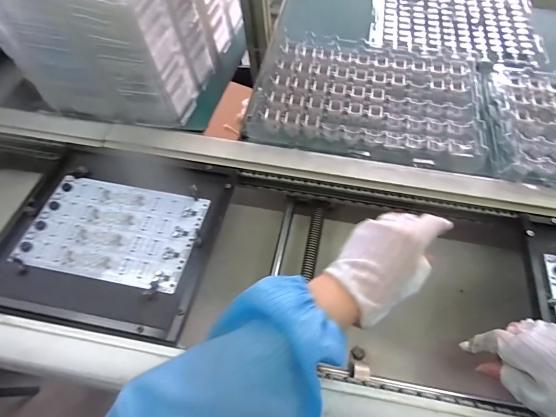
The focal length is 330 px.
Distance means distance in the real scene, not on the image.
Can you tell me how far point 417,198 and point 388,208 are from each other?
0.147ft

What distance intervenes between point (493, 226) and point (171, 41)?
0.53 m

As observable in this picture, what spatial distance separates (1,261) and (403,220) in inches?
18.47

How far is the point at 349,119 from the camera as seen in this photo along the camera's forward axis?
0.47 meters

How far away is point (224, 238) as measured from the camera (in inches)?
21.09

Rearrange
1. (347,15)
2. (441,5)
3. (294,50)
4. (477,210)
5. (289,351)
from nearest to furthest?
(289,351)
(477,210)
(294,50)
(441,5)
(347,15)

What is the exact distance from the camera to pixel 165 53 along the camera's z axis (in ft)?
1.50

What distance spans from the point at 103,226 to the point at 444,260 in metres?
0.51

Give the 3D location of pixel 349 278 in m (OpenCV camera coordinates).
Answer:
(0.064, 0.062, 0.283)

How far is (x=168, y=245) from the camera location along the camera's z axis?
16.54 inches

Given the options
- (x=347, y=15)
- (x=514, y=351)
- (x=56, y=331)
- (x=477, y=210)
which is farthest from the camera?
(x=347, y=15)

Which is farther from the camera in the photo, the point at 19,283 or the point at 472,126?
the point at 472,126

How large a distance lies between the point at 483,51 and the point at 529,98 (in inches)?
5.75

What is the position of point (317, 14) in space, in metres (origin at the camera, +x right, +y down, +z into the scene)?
(0.092, -0.436, 0.727)

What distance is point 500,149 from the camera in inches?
16.71

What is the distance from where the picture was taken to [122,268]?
40.9 centimetres

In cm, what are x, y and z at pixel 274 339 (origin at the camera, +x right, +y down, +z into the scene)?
(-0.2, 10.3, 25.8)

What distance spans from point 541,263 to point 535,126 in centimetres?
20.0

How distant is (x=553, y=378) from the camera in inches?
10.41

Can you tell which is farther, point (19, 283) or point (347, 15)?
point (347, 15)

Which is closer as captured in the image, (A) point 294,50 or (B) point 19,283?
(B) point 19,283

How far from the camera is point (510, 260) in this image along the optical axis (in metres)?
0.46

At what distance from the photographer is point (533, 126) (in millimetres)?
437
